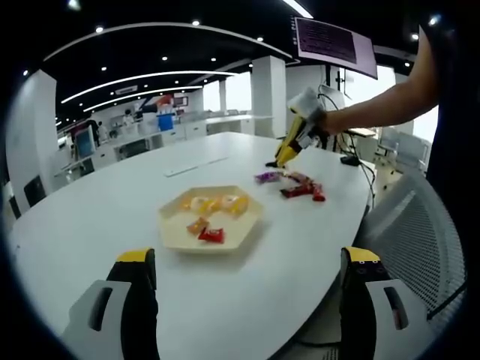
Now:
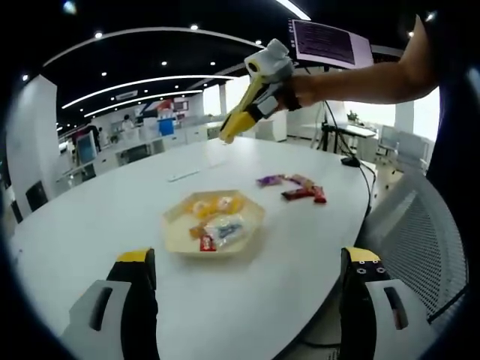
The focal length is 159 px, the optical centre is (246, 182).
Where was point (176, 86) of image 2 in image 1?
[176, 81]
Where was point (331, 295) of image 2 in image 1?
[328, 293]
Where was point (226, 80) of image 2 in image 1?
[227, 76]
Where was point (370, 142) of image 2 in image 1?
[369, 142]
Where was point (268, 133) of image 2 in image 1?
[267, 130]
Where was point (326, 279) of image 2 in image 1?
[324, 277]
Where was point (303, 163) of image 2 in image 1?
[302, 161]
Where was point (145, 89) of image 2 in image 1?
[145, 84]
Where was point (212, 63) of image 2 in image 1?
[213, 59]
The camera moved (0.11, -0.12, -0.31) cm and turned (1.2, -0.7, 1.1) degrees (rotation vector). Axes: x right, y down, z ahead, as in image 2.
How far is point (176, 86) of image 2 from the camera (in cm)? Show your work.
Same point in image 1: (176, 81)
Lens distortion: too large to triangulate
Depth ≈ 534.9 cm
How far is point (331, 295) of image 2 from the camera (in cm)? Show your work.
Same point in image 1: (328, 293)
Lens distortion: too large to triangulate
Depth ≈ 15.9 cm
